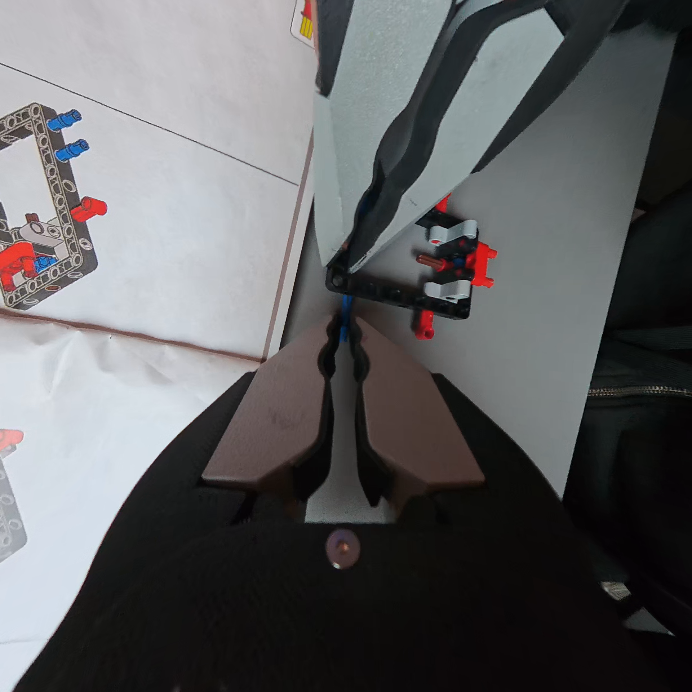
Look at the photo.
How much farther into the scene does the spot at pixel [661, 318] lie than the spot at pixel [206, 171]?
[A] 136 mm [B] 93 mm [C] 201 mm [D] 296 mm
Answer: [B] 93 mm
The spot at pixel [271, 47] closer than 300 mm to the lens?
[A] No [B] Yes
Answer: [B] Yes
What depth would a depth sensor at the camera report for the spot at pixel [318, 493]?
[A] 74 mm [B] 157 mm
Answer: [B] 157 mm
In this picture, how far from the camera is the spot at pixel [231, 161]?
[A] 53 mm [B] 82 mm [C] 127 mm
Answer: [C] 127 mm
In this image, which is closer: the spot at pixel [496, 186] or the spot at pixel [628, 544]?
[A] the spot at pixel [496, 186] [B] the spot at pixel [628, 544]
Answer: [A] the spot at pixel [496, 186]
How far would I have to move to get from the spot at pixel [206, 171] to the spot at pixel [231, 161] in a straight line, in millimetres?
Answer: 12 mm.
